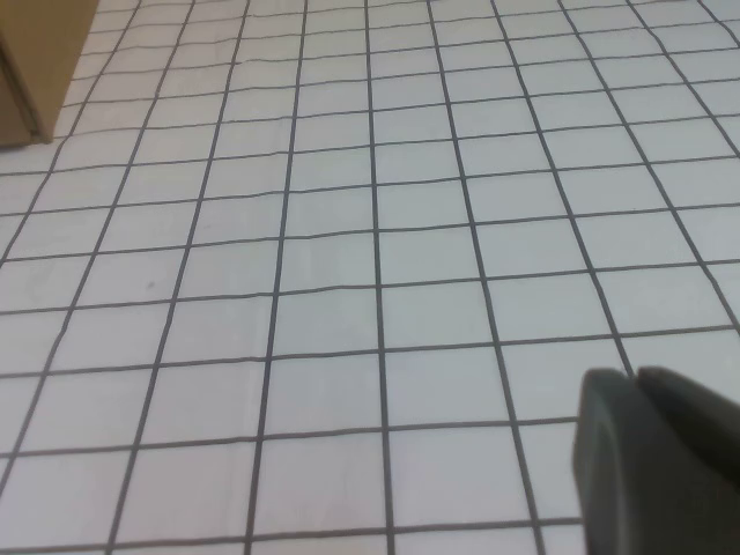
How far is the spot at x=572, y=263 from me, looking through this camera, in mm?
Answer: Depth: 317 mm.
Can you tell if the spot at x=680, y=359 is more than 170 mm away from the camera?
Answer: Yes.
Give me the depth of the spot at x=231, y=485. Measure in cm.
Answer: About 25.0 cm from the camera.
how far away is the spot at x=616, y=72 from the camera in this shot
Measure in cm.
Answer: About 43.7 cm.
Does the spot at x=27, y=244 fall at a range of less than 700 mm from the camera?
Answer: Yes.
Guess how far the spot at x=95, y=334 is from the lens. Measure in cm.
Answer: Looks like 31.1 cm.
